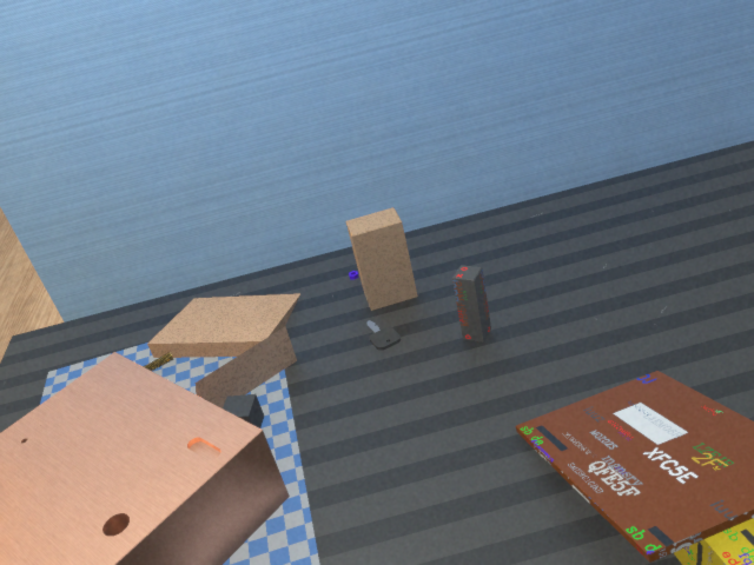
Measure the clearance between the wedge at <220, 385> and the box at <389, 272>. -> Roughly 9.6 centimetres
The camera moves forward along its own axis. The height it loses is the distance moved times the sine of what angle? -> Roughly 33°
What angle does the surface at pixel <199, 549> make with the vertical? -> Roughly 0°
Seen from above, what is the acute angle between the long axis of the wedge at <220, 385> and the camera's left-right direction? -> Roughly 40°
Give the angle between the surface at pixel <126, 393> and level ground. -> Roughly 0°
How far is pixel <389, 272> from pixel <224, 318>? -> Roughly 18.7 centimetres
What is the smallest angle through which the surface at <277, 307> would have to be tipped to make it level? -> Roughly 10°
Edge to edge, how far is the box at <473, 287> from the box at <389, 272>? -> Roughly 7.9 centimetres
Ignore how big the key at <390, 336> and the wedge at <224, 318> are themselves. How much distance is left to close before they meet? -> Roughly 9.1 centimetres
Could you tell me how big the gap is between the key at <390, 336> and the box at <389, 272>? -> Roughly 2.0 centimetres
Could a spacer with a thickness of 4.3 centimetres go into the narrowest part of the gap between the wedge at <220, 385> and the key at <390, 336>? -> Yes
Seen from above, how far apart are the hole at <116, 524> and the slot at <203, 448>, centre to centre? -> Roughly 7.6 centimetres
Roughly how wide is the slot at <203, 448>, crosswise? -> Roughly 1.2 centimetres
